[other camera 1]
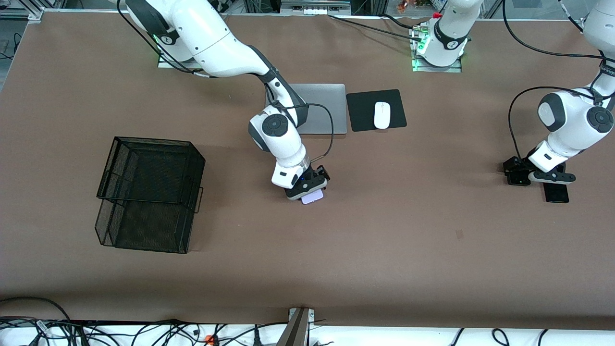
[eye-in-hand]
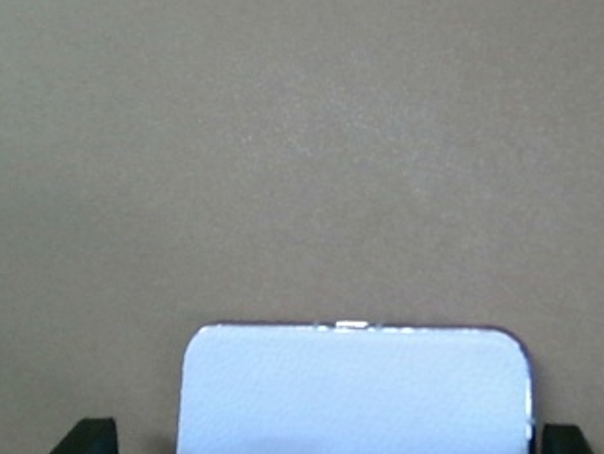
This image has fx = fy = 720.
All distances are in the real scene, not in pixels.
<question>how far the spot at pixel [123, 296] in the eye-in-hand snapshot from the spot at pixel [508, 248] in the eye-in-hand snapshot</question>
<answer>95 mm</answer>
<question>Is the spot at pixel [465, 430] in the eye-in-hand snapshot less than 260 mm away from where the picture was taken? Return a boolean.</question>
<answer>true</answer>
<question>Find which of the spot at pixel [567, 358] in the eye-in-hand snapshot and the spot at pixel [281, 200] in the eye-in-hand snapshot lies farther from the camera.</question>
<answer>the spot at pixel [281, 200] in the eye-in-hand snapshot</answer>
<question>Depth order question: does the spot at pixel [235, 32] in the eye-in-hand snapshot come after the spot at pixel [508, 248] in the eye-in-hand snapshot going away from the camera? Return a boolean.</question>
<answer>true</answer>
